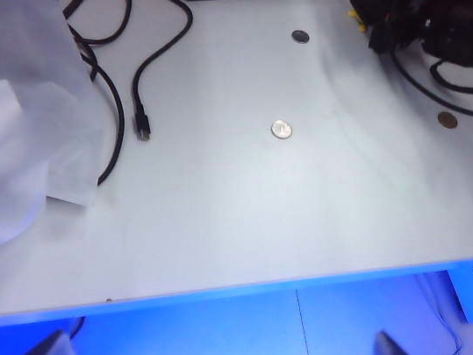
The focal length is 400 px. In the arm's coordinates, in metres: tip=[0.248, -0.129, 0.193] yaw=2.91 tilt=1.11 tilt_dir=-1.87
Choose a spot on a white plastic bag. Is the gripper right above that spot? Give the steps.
White plastic bag: pixel (35, 106)
Going straight down, the gripper lands: below the picture
Error right in the picture: about -0.136 m
Error up in the picture: about 0.180 m
Picture right, in the arm's axes = (cos(yaw), sin(yaw)) = (cos(2.91), sin(2.91)) = (-0.973, 0.230)
Picture up, in the arm's axes = (-sin(yaw), cos(yaw)) = (-0.230, -0.973)
Move = error right * picture right + error up * picture up = -0.136 * (-0.973, 0.230) + 0.180 * (-0.230, -0.973) = (0.091, -0.206) m
Target = tip + move = (0.248, -0.129) + (0.091, -0.206) = (0.339, -0.335) m
Distance to move = sqrt(0.091^2 + (-0.206)^2) = 0.225 m
Lined up (within 0.02 m)? 0.225 >= 0.02, so no
